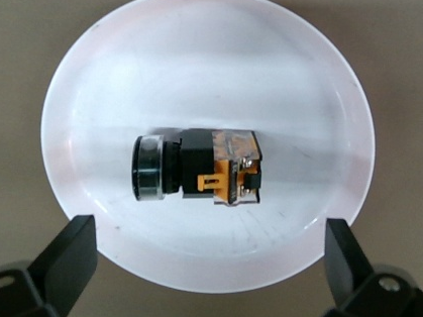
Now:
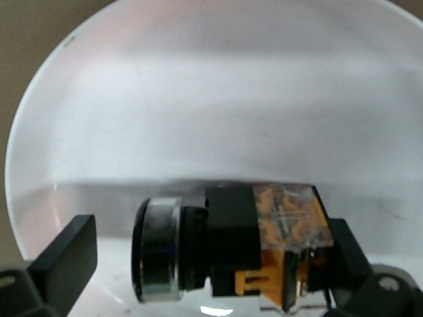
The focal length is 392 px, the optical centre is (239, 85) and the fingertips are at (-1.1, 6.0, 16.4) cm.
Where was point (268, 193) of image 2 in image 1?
[221, 134]
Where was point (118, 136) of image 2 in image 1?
[119, 96]
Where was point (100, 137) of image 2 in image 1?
[106, 97]
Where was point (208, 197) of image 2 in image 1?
[181, 136]
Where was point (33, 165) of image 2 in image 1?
[59, 113]
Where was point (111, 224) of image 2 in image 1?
[111, 160]
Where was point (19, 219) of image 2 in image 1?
[47, 151]
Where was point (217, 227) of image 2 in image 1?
[187, 149]
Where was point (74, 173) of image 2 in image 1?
[85, 122]
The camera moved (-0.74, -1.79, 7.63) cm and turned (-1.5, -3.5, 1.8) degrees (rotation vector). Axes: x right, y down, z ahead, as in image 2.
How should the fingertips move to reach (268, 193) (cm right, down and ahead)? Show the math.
In image 1: (221, 134)
Lens distortion: small
Corrected for the turn = (221, 134) rotated by (1.5, 3.5, -1.8) degrees = (246, 124)
Shift in y = 124 - 193 = -69 px
Pixels from centre = 124 - 85 = 39 px
Depth = (focal length * move down - pixels from centre * move ahead) / shift = (392 * (-1.79) - 39 * 7.63) / (-69) = (-701.68 - 297.57) / (-69) = -999.25 / (-69) = 14.5 cm
Right of the camera = (x - centre x) * depth / focal length = (268 - 239) * 14.5 / 392 = 1.1 cm
Down from the camera = (y - centre y) * depth / focal length = (193 - 85) * 14.5 / 392 = 4.0 cm
Offset = (right, down, depth) - fingertips = (1.1, 4.0, 14.5) - (-1.1, 6.0, 16.4) = (2.2, -2.0, -1.9) cm
Would the fingertips close on that exact spot? no
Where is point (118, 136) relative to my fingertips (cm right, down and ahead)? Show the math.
In image 1: (119, 96)
Lens distortion: small
Corrected for the turn = (119, 96) rotated by (1.5, 3.5, -1.8) degrees = (145, 89)
Shift in y = 89 - 136 = -47 px
Pixels from centre = 89 - 85 = 4 px
Depth = (focal length * move down - pixels from centre * move ahead) / shift = (392 * (-1.79) - 4 * 7.63) / (-47) = (-701.68 - 30.52) / (-47) = -732.2 / (-47) = 15.6 cm
Right of the camera = (x - centre x) * depth / focal length = (118 - 239) * 15.6 / 392 = -4.8 cm
Down from the camera = (y - centre y) * depth / focal length = (136 - 85) * 15.6 / 392 = 2.0 cm
Offset = (right, down, depth) - fingertips = (-4.8, 2.0, 15.6) - (-1.1, 6.0, 16.4) = (-3.7, -4.0, -0.8) cm
Would the fingertips close on that exact spot? no
